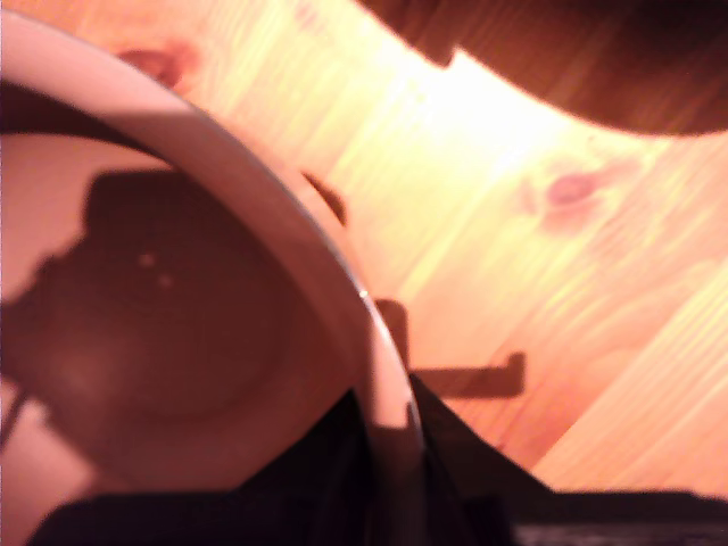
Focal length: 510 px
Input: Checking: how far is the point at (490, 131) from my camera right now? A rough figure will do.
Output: 19 cm.
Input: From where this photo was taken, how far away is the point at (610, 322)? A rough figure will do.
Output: 21 cm.
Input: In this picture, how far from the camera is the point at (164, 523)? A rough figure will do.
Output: 5 cm.
